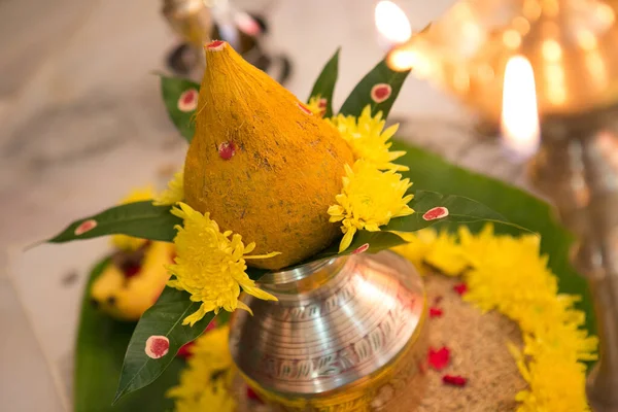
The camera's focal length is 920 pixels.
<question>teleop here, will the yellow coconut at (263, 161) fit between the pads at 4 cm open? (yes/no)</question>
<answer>no</answer>
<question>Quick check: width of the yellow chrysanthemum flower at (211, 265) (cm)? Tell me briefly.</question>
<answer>The yellow chrysanthemum flower at (211, 265) is roughly 6.3 cm across.</answer>
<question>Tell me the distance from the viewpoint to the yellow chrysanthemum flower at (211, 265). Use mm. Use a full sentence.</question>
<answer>The depth of the yellow chrysanthemum flower at (211, 265) is 482 mm.</answer>
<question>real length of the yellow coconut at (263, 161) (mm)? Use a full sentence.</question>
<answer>The longest visible dimension of the yellow coconut at (263, 161) is 122 mm.</answer>
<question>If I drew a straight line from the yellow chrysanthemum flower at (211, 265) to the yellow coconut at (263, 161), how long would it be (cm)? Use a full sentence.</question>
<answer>A straight line from the yellow chrysanthemum flower at (211, 265) to the yellow coconut at (263, 161) would be 6.1 cm long.</answer>
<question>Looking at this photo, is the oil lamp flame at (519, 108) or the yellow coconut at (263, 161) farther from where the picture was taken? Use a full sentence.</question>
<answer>For the oil lamp flame at (519, 108) versus the yellow coconut at (263, 161), the deeper object is the oil lamp flame.</answer>
